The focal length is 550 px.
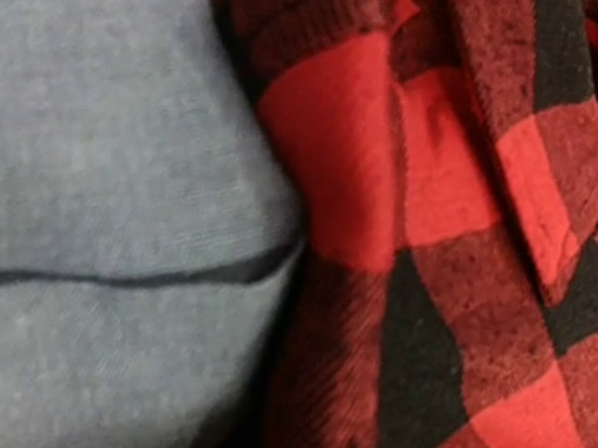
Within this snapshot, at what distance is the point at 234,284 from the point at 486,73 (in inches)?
2.74

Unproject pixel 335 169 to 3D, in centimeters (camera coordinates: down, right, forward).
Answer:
(-0.6, 0.4, 6.1)

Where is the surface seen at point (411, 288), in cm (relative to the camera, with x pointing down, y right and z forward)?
(1.1, 1.9, 9.2)

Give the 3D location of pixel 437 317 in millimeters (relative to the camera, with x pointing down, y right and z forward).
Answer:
(17, 25, 94)

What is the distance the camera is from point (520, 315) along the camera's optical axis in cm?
10.8

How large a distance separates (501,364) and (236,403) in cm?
5.8

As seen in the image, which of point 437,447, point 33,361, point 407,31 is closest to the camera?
point 33,361

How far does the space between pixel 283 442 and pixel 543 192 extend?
0.082 m

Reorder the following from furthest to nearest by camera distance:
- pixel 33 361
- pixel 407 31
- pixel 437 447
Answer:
pixel 407 31
pixel 437 447
pixel 33 361

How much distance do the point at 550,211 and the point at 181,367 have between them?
91mm

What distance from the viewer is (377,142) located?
0.196 feet

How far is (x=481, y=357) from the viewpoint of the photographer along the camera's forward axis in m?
0.098

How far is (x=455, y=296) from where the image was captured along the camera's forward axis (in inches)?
3.90

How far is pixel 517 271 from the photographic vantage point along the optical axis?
0.111 metres

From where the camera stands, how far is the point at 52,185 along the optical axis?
0.052m

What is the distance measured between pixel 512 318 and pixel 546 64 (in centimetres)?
5.7

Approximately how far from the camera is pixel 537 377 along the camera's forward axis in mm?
106

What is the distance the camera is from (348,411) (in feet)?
0.202

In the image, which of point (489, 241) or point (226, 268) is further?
point (489, 241)

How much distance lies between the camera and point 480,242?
0.107m

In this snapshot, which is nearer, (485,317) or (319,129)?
(319,129)

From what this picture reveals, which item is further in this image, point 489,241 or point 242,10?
point 489,241
